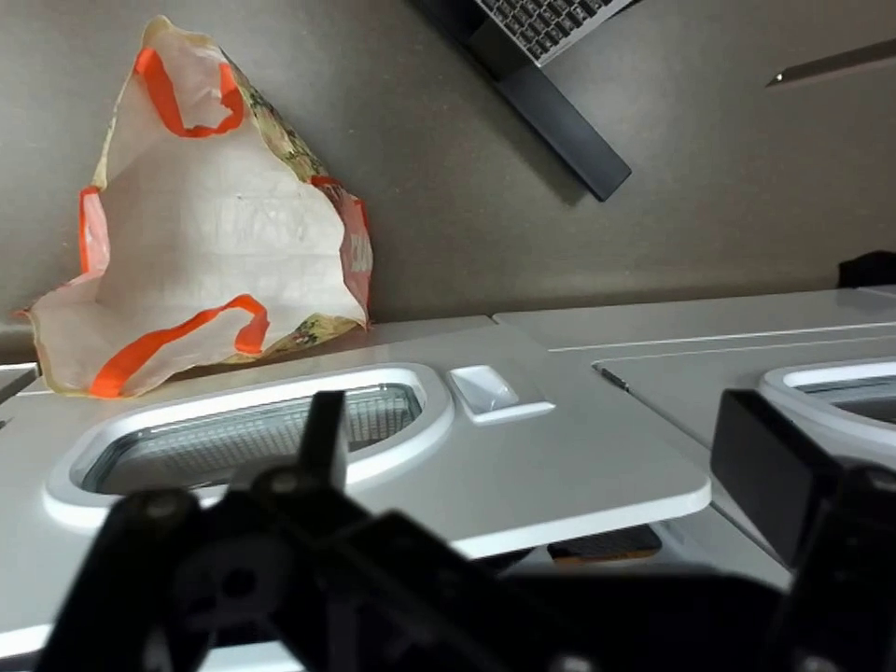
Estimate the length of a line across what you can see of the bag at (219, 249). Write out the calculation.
Real size ≈ 35.9 cm
Edges: (81, 192), (366, 310)
Apparent size = sqrt((366 - 81)^2 + (310 - 192)^2) = 308 px
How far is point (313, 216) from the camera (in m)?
1.154
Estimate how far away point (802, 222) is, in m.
1.286
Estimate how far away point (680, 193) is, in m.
1.241
